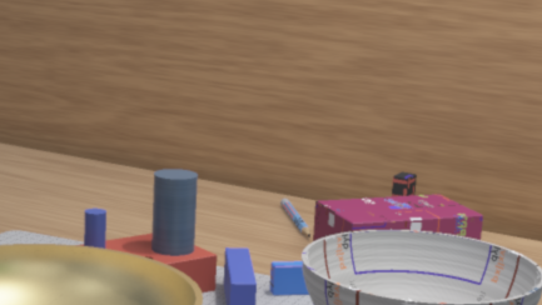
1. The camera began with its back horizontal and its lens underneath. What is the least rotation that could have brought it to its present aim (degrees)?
78 degrees.
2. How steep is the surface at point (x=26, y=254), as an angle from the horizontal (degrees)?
83 degrees.
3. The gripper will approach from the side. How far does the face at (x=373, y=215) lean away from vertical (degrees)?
89 degrees.
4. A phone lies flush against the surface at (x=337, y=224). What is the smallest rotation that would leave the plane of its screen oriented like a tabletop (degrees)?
89 degrees.
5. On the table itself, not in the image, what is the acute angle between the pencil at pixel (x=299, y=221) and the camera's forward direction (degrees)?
11 degrees.
